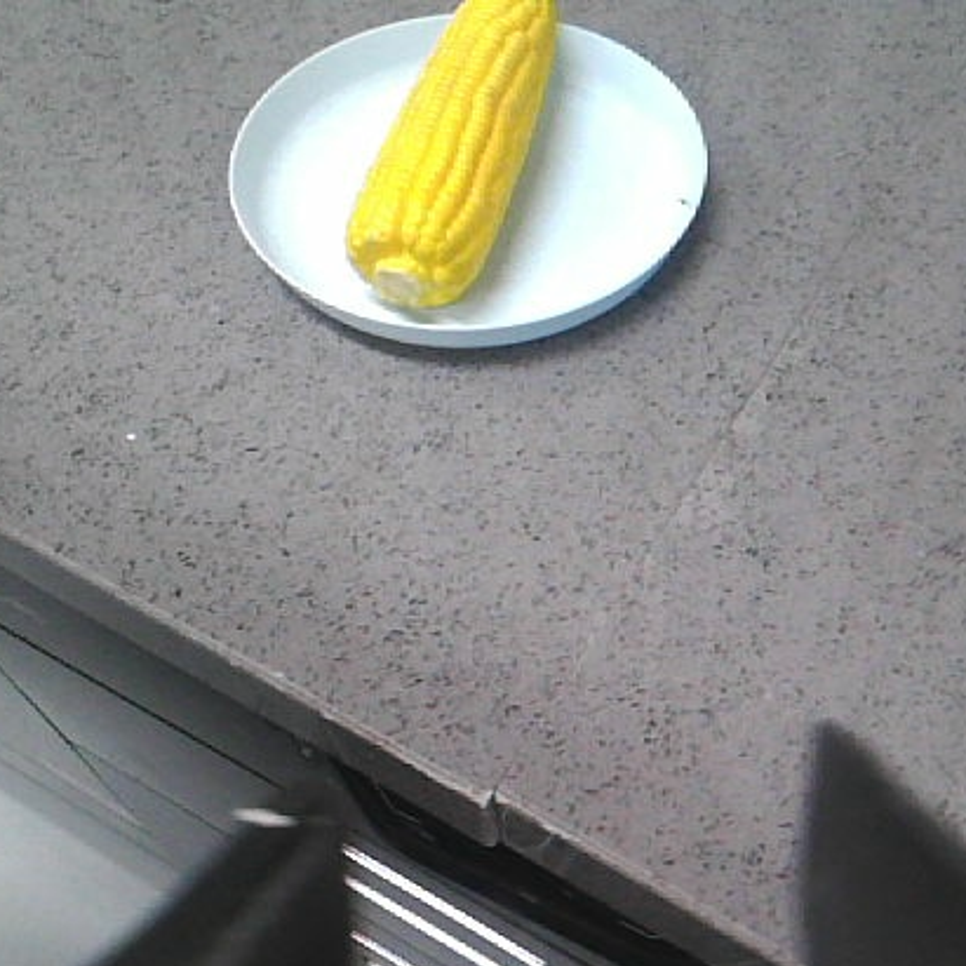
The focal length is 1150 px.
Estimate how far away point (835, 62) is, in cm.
51.4
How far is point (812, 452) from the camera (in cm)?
39.7
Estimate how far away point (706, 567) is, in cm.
37.2
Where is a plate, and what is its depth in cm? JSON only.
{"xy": [619, 163], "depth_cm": 47.6}
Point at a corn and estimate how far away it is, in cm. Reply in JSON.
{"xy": [435, 198], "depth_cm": 40.8}
